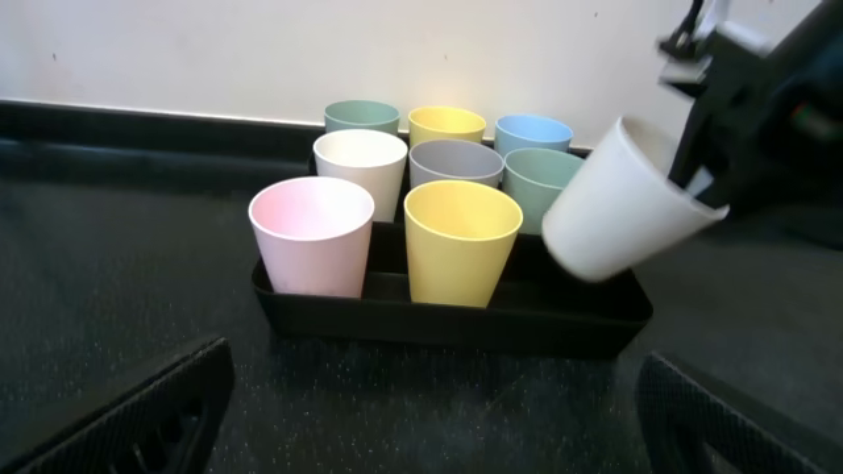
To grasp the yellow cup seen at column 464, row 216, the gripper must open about 66 mm.
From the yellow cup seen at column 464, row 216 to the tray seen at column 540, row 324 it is 93 mm.
